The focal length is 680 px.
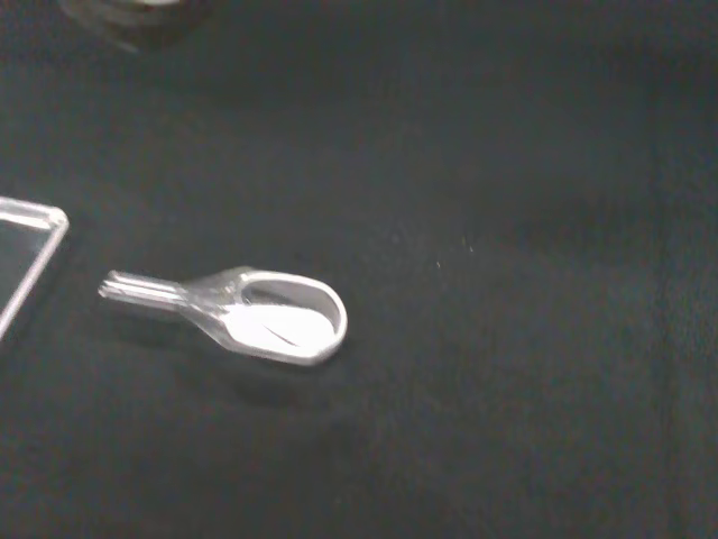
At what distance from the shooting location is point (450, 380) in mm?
286

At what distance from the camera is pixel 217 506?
0.255 m

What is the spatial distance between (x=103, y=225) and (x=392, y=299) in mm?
141

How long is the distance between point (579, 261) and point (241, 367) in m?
0.162

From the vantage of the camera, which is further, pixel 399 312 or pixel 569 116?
pixel 569 116

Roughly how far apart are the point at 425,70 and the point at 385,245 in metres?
0.126

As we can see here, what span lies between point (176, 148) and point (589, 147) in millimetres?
215

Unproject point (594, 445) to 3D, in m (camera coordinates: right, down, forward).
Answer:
(0.092, 0.069, 0.273)

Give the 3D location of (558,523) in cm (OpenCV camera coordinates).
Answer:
(7.2, 9.4, 25.6)

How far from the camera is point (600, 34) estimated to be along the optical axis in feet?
1.360

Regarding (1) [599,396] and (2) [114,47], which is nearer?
(1) [599,396]

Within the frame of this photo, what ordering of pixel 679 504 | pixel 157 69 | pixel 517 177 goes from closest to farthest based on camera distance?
pixel 679 504
pixel 517 177
pixel 157 69

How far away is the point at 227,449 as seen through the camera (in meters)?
0.267

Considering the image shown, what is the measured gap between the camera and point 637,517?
0.258 m

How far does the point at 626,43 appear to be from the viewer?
0.411 metres

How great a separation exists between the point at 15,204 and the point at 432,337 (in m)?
0.206

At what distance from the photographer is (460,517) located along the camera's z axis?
0.839 feet

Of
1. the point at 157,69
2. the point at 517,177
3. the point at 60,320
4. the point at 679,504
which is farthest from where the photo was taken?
the point at 157,69

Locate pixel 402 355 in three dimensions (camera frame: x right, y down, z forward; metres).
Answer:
(0.017, 0.036, 0.292)

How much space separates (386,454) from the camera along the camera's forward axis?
26.8 cm

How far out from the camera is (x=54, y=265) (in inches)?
12.27

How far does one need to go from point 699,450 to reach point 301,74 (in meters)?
0.272

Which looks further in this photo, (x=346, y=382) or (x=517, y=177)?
(x=517, y=177)
